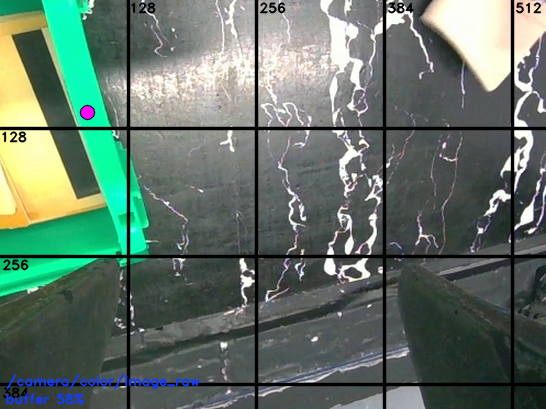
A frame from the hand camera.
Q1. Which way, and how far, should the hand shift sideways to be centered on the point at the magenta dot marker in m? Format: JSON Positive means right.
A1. {"right_m": -0.061}

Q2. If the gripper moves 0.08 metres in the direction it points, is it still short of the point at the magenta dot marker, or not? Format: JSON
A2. {"estimate": false}

